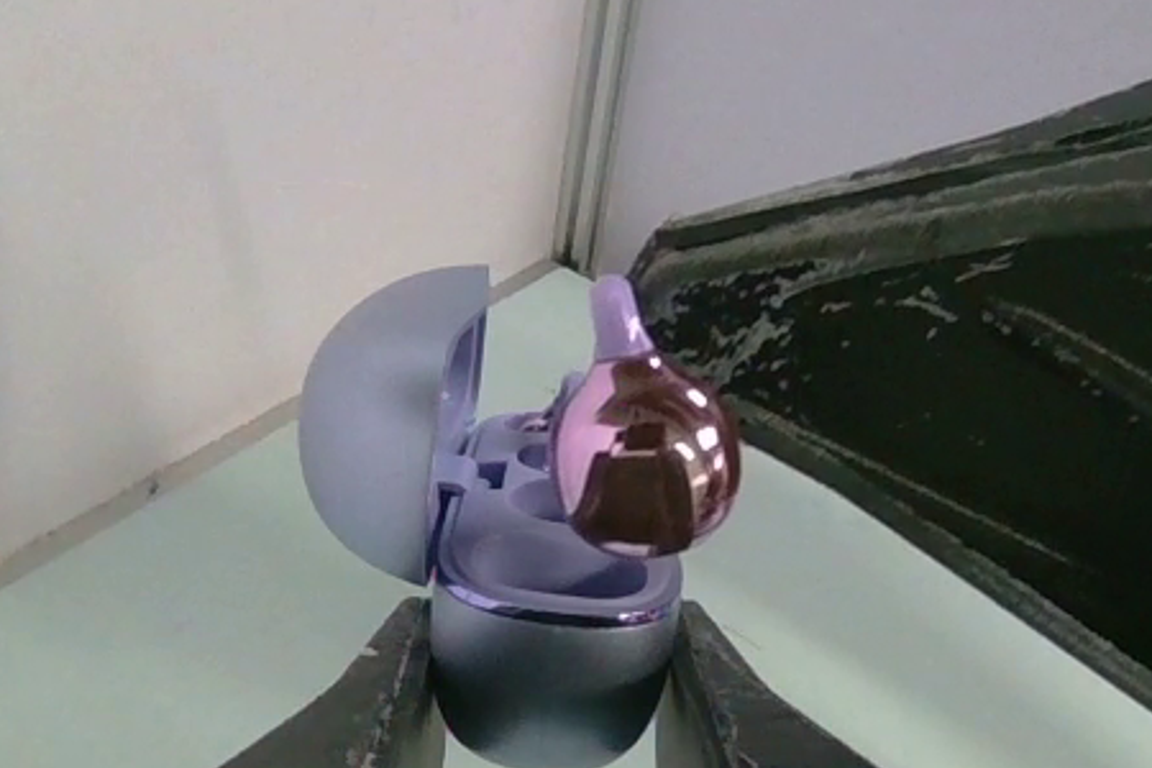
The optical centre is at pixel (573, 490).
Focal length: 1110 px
Write the position of the small purple earbud relative to the camera as x, y, z, in centimeters, using the axes x right, y down, z forward. 0.6, -0.5, 10.1
